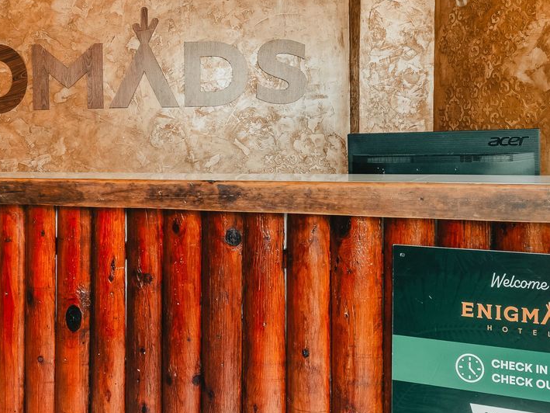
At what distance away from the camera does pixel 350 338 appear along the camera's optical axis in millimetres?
1587

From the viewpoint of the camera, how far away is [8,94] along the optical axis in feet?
14.8

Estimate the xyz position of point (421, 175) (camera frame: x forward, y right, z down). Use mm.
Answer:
(1914, 408, -98)

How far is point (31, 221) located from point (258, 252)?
0.73 m

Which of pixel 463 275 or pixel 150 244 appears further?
pixel 150 244

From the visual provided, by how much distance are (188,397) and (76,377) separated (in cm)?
35

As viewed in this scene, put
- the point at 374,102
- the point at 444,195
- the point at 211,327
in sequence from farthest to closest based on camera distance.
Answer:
the point at 374,102, the point at 211,327, the point at 444,195

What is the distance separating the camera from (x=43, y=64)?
449 centimetres

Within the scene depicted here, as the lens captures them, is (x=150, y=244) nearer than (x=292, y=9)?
Yes

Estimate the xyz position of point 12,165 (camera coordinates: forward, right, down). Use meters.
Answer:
(4.58, -1.90, -0.30)

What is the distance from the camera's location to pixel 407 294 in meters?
1.51

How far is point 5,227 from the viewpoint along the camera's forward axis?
75.9 inches

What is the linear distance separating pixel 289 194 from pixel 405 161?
1.07m

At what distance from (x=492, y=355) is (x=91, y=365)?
1.06m

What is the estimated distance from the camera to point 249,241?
1.65 m

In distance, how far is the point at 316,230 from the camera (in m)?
1.59

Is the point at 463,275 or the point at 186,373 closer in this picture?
the point at 463,275

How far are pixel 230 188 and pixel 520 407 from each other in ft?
2.55

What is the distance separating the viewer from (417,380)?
1512 mm

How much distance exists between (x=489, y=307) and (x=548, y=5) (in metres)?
2.63

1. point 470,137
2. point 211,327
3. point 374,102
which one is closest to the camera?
point 211,327

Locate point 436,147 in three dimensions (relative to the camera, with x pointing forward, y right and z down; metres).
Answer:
(2.47, 0.58, -0.23)

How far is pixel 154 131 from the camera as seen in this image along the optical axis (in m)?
4.54
